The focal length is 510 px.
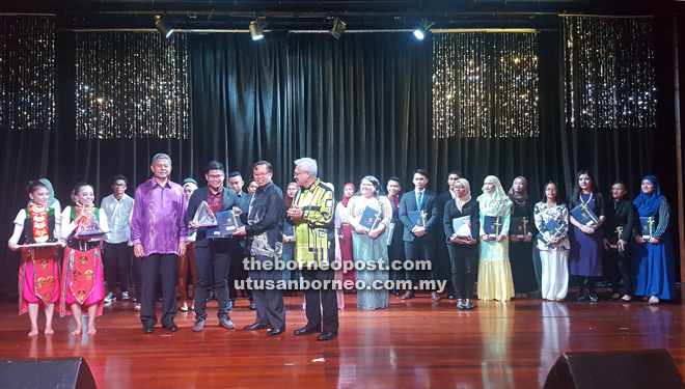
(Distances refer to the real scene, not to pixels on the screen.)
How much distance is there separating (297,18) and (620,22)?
4.83 metres

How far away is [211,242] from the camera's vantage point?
182 inches

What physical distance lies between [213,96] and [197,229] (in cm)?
360

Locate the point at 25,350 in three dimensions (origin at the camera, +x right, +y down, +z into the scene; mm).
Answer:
(-2452, 1204, 3973)

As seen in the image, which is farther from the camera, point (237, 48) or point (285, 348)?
point (237, 48)

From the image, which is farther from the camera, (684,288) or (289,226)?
(684,288)

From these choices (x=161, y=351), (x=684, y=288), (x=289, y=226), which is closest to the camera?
(x=161, y=351)

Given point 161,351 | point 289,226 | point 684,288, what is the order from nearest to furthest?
1. point 161,351
2. point 289,226
3. point 684,288

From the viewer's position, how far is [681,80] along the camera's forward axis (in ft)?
25.4

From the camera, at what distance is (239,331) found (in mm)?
4578

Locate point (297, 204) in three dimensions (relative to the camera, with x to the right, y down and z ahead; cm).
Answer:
(-38, 9, 429)

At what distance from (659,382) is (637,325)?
319 cm

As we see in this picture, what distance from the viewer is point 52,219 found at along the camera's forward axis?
4.54 meters

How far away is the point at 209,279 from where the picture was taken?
15.1 ft

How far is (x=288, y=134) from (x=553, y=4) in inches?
170

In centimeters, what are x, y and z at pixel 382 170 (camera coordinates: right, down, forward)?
(61, -36, 781)

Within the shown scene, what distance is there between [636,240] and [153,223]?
5.53 meters

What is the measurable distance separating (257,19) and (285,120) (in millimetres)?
1498

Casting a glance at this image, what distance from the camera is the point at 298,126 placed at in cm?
778

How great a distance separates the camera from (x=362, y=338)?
13.9 ft

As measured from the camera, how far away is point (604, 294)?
657 centimetres

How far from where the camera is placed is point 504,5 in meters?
7.38
